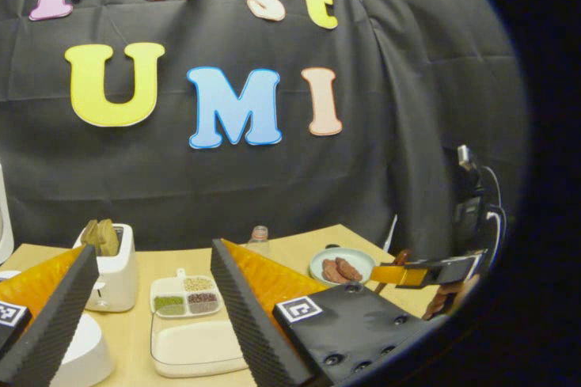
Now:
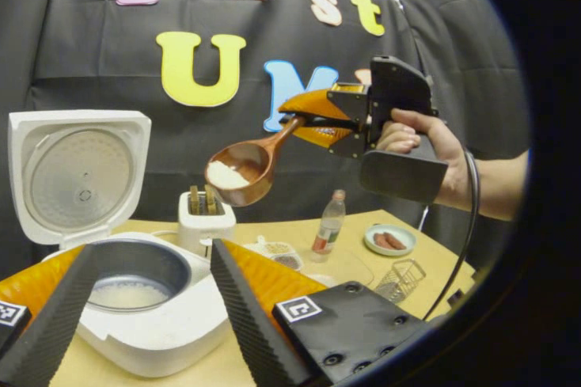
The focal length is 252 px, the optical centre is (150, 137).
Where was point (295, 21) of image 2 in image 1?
[227, 20]
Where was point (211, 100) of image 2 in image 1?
[126, 118]
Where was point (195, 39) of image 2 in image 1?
[107, 51]
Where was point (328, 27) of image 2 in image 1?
[268, 23]
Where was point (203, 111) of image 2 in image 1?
[119, 131]
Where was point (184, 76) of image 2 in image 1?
[94, 94]
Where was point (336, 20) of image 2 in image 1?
[278, 14]
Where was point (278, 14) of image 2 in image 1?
[207, 14]
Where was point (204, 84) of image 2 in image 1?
[117, 101]
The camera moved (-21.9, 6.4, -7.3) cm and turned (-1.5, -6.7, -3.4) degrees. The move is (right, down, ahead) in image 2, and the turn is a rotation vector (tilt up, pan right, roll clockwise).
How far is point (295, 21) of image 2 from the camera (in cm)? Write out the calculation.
Same point in image 1: (227, 20)
Lens distortion: too large to triangulate
Estimated depth ≈ 88.6 cm
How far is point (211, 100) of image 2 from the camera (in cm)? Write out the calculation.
Same point in image 1: (126, 118)
Lens distortion: too large to triangulate
Estimated depth ≈ 96.1 cm
